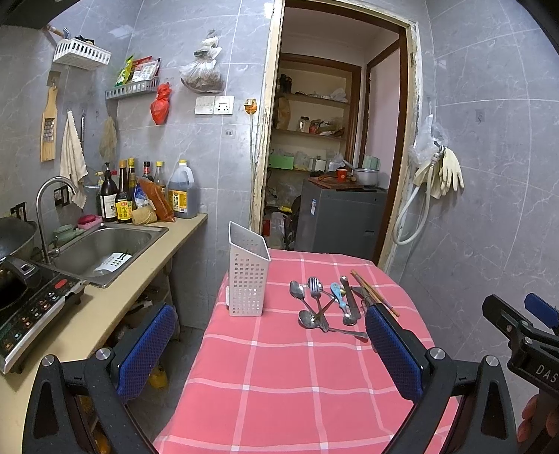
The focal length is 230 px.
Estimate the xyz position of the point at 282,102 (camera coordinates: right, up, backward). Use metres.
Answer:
(0.038, 1.238, -2.039)

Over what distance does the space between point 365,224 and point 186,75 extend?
1.352 metres

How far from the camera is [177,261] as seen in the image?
1.114 metres

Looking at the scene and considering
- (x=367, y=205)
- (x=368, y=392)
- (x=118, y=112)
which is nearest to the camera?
(x=368, y=392)

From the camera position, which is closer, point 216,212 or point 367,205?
point 216,212

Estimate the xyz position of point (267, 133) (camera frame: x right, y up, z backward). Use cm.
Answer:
(-5.0, 40.8, -94.9)

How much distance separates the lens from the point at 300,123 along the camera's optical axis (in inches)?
82.77

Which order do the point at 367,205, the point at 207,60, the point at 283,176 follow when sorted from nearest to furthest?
the point at 207,60 → the point at 367,205 → the point at 283,176

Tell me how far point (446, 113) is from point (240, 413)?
1.284 metres

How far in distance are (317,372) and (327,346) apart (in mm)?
73

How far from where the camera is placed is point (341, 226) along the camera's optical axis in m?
1.463

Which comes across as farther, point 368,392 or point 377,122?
point 377,122

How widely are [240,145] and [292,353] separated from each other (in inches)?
33.35

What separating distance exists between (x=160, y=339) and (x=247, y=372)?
0.283 meters

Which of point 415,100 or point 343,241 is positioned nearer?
point 415,100

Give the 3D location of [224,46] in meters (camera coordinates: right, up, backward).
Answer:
(-0.235, 0.825, -0.785)

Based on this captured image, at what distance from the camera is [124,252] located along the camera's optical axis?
78.6 centimetres

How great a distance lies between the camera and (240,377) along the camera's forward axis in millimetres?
292

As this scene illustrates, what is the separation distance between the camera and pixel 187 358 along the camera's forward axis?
1.035 m

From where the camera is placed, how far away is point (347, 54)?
69.73 inches

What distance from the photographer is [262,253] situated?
482 mm

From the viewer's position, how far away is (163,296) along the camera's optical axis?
971 mm

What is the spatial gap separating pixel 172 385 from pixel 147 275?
0.760 m
